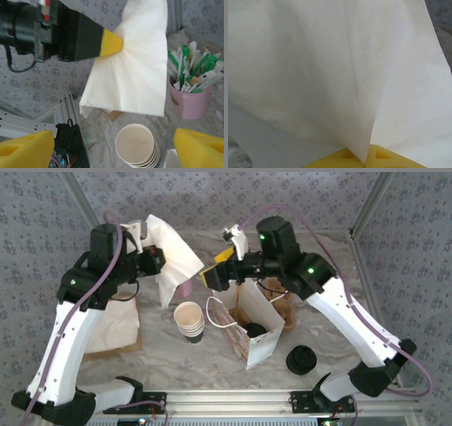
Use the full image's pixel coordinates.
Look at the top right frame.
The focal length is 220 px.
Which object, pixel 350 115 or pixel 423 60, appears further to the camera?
pixel 423 60

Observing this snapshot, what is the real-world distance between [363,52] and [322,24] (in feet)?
0.066

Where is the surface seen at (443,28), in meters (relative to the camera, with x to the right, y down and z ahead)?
(0.406, -0.217, 0.801)

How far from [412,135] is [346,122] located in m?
0.045

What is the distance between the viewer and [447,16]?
31.29 inches

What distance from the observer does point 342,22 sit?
88 mm

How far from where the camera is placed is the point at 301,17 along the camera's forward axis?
0.087m

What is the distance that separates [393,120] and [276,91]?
55 mm

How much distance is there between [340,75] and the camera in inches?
3.31

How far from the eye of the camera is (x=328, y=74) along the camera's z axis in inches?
3.33

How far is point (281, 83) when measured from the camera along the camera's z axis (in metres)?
0.097

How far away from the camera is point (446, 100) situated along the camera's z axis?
4.68 inches

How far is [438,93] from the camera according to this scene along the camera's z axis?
116 mm

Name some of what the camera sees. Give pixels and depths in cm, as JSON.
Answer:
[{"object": "napkin", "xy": [336, 43], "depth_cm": 8.6}]

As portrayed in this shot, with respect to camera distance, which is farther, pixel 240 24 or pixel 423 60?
pixel 423 60

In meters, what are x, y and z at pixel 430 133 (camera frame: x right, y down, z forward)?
(0.051, 0.028, 0.118)

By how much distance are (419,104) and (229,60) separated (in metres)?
0.090

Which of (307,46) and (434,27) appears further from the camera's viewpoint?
(434,27)
